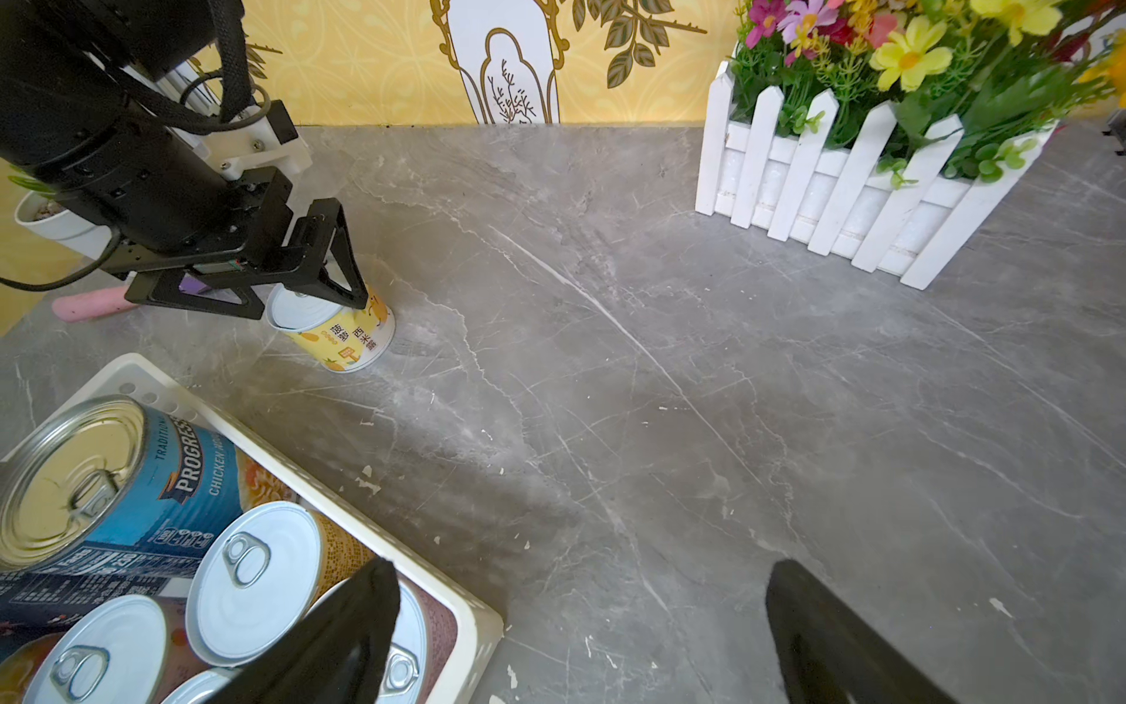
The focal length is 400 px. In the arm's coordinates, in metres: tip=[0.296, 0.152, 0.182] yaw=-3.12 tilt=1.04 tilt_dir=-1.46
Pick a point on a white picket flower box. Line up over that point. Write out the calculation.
White picket flower box: pixel (815, 194)
Where the gripper would land: (616, 610)
Gap right in the picture ≈ 0.176 m
Gap up in the picture ≈ 0.271 m
Picture right, in the arm's axes = (cos(yaw), sin(yaw)) = (cos(-3.12), sin(-3.12)) = (-1.000, -0.022)
Picture up, in the arm's axes = (-sin(yaw), cos(yaw)) = (0.022, -1.000)
Move = gap right × picture right + gap up × picture up = 0.176 × (-1.000, -0.022) + 0.271 × (0.022, -1.000) = (-0.170, -0.275) m
Goal = tip + move = (0.296, 0.152) + (-0.170, -0.275) = (0.126, -0.123) m
Distance to move = √((-0.170)² + (-0.275)²) = 0.323 m
Lined up to begin with (within 0.02 m)? 0.323 ≥ 0.02, so no
